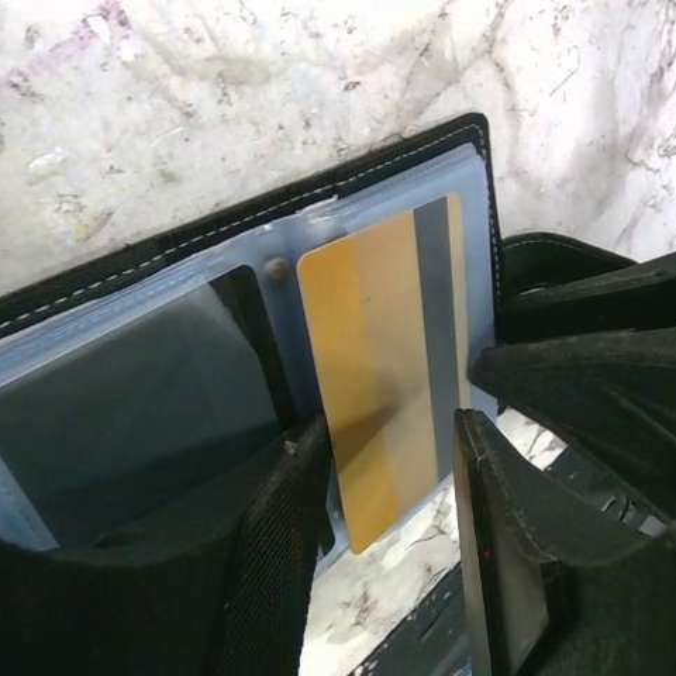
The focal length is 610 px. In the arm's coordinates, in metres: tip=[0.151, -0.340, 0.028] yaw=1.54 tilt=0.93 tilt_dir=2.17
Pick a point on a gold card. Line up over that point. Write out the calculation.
Gold card: at (379, 278)
Going straight down, the gripper lands at: (358, 406)
Offset right in the picture: about 0.007 m
Offset up in the picture: about 0.033 m
Picture right, in the arm's axes = (cos(yaw), sin(yaw)) = (cos(1.54), sin(1.54)) = (0.031, 1.000)
Picture up, in the arm's axes = (-sin(yaw), cos(yaw)) = (-1.000, 0.031)
Move = offset right * picture right + offset up * picture up = 0.007 * (0.031, 1.000) + 0.033 * (-1.000, 0.031) = (-0.033, 0.008) m
Goal = tip + move = (0.151, -0.340) + (-0.033, 0.008) = (0.118, -0.332) m
Distance to move = sqrt((-0.033)^2 + 0.008^2) = 0.034 m
Lined up to begin with (within 0.02 m)? 0.034 >= 0.02, so no
